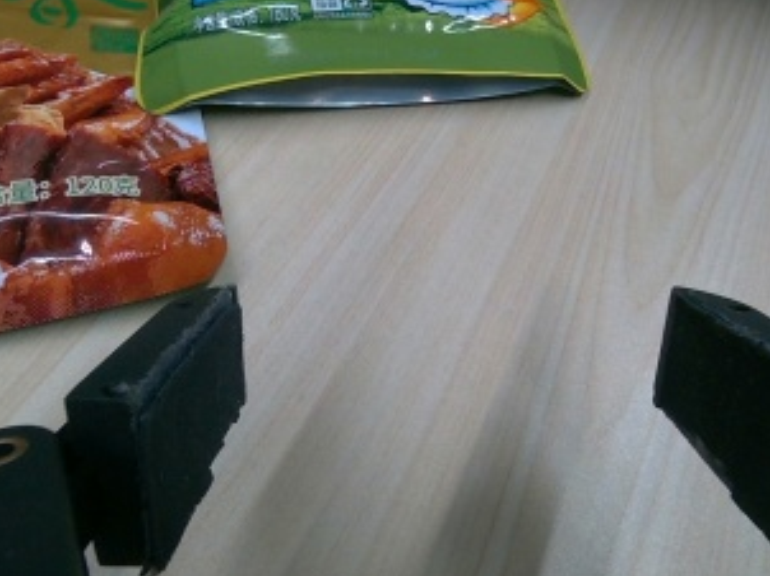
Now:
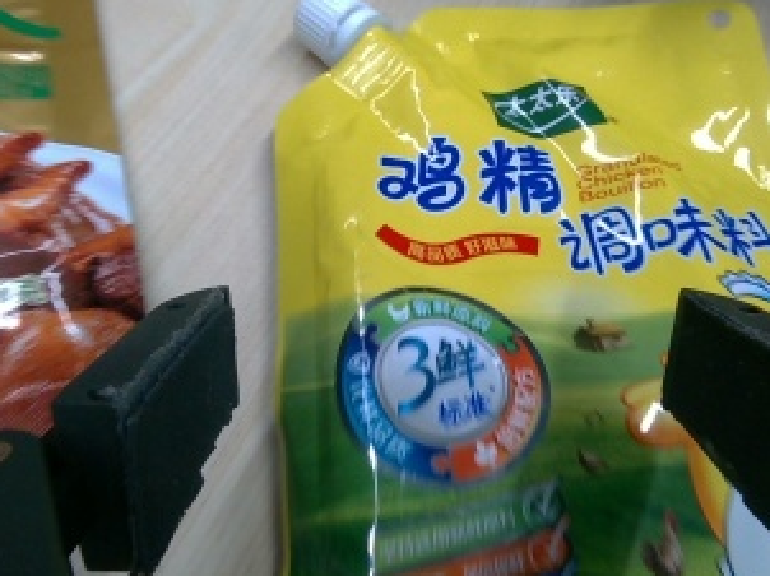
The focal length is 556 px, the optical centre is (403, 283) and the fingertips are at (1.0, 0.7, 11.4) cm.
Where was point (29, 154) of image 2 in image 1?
[123, 90]
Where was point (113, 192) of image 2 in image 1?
[190, 120]
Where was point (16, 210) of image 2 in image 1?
[116, 129]
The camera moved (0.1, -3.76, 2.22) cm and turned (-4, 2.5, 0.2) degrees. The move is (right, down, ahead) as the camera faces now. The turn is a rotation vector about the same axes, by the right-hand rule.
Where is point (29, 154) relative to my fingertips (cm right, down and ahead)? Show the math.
Match in image 1: (123, 90)
Lens distortion: small
Corrected for the turn = (123, 90) rotated by (4, -2.5, -0.2) degrees = (83, 41)
Parallax in y = 41 − 154 = -113 px
Pixels from centre = 41 − 283 = -242 px
Depth = (focal length × move down − pixels from centre × move ahead) ÷ parallax = (556 × (-3.76) − (-242) × 2.22) ÷ (-113) = (-2090.56 − (-537.24)) ÷ (-113) = -1553.32 ÷ (-113) = 13.7 cm
Right of the camera = (x − centre x) × depth ÷ focal length = (29 − 403) × 13.7 ÷ 556 = -9.2 cm
Down from the camera = (y − centre y) × depth ÷ focal length = (154 − 283) × 13.7 ÷ 556 = -3.2 cm
Offset = (right, down, depth) − fingertips = (-9.2, -3.2, 13.7) − (1.0, 0.7, 11.4) = (-10.2, -3.9, 2.3) cm
Between the fingers? no
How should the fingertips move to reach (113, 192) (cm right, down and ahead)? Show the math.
Match in image 1: (190, 120)
Lens distortion: small
Corrected for the turn = (190, 120) rotated by (4, -2.5, -0.2) degrees = (156, 74)
Parallax in y = 74 − 192 = -118 px
Pixels from centre = 74 − 283 = -209 px
Depth = (focal length × move down − pixels from centre × move ahead) ÷ parallax = (556 × (-3.76) − (-209) × 2.22) ÷ (-118) = (-2090.56 − (-463.98)) ÷ (-118) = -1626.58 ÷ (-118) = 13.8 cm
Right of the camera = (x − centre x) × depth ÷ focal length = (113 − 403) × 13.8 ÷ 556 = -7.2 cm
Down from the camera = (y − centre y) × depth ÷ focal length = (192 − 283) × 13.8 ÷ 556 = -2.3 cm
Offset = (right, down, depth) − fingertips = (-7.2, -2.3, 13.8) − (1.0, 0.7, 11.4) = (-8.2, -3.0, 2.4) cm
Between the fingers? no
